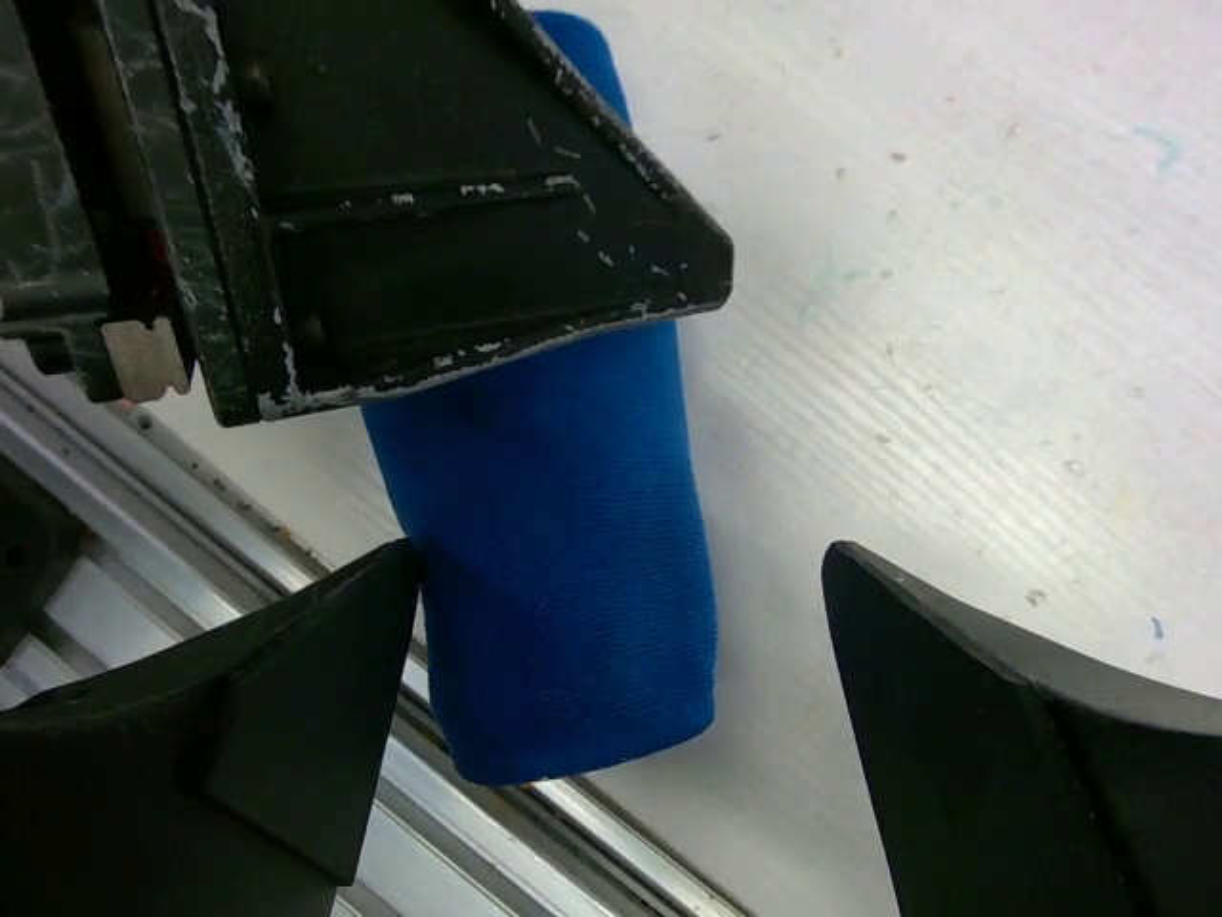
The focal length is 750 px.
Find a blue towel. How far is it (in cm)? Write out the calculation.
Position in the image: (537, 472)
Edges: (424, 593), (701, 528)
Size in the image = sqrt((701 - 424)**2 + (593 - 528)**2) = 285 px
Physical size ~ 5.9 cm
Depth = focal length * physical size / size in the image = 750 * 5.9 / 285 = 15.5 cm
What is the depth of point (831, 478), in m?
0.203
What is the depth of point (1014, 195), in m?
0.198
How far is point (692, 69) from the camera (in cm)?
20.7
